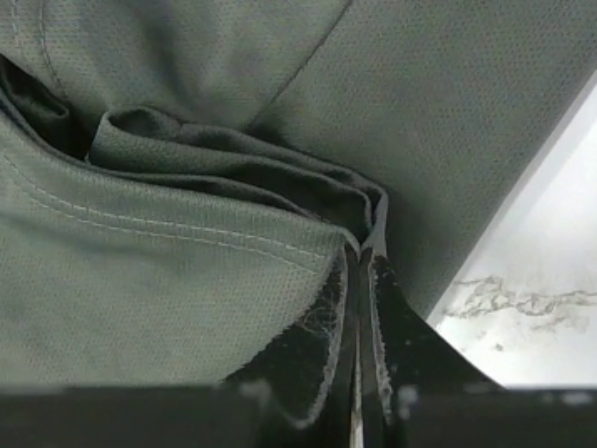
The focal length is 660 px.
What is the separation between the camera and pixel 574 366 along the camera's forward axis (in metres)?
0.171

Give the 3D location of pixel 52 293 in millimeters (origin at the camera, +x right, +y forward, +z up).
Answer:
(-68, 191, -19)

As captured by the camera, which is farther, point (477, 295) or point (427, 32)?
point (477, 295)

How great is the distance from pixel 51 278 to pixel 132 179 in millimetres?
43

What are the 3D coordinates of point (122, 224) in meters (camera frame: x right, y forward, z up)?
(-0.045, 0.175, 0.000)

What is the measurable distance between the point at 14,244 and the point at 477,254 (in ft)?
0.420

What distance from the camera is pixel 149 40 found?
0.166 m

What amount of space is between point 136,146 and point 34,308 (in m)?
0.062

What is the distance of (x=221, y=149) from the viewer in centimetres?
17.1

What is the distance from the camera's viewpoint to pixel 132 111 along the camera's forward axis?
6.54 inches

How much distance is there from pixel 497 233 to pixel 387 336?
3.30 inches

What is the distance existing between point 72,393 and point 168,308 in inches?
5.80

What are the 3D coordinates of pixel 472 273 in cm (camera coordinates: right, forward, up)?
(4.7, 17.5, -1.3)

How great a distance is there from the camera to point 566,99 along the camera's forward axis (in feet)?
0.498

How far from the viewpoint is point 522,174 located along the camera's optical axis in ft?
0.539

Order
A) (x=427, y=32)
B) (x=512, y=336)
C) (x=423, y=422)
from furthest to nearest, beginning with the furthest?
(x=512, y=336), (x=427, y=32), (x=423, y=422)

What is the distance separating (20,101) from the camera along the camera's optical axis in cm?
17.5

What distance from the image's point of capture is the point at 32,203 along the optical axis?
18.4cm

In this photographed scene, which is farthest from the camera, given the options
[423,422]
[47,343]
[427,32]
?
[47,343]

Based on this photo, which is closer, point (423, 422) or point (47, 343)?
point (423, 422)

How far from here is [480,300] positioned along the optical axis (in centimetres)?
17.6

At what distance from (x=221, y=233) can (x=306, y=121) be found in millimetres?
36

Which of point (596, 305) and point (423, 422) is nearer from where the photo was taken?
point (423, 422)
